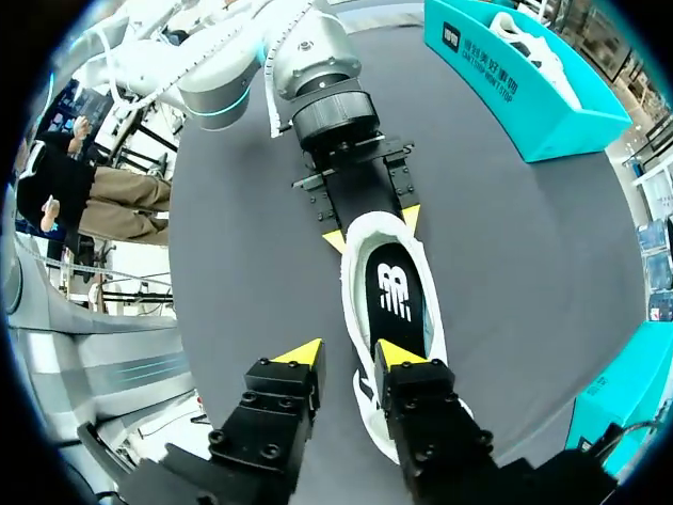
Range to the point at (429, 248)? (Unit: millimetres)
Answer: Looks like 250 mm.
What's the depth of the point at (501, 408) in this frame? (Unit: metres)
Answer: The camera is 0.185 m from the point at (501, 408).
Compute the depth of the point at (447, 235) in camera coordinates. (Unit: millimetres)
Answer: Approximately 246 mm.
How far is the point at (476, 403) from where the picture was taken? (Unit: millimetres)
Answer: Close to 199 mm.
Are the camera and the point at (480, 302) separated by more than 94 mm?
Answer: yes
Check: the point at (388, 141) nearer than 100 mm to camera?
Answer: no
